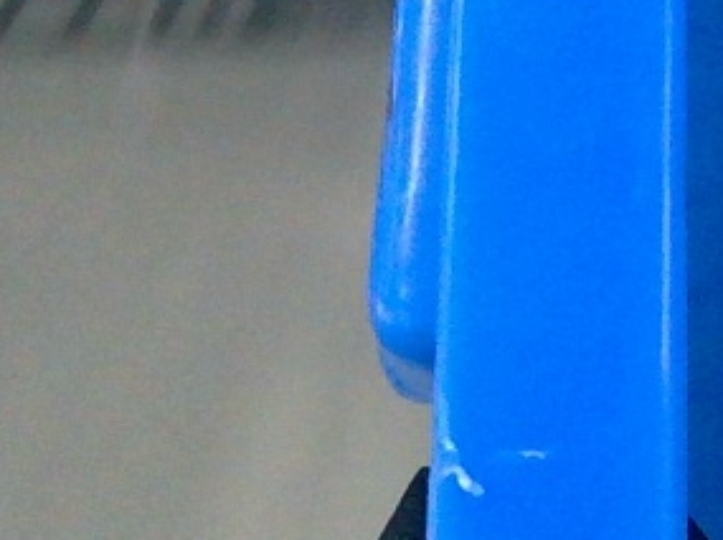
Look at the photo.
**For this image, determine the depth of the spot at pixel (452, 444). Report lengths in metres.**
0.064 m

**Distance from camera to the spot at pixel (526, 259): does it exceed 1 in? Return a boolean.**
true

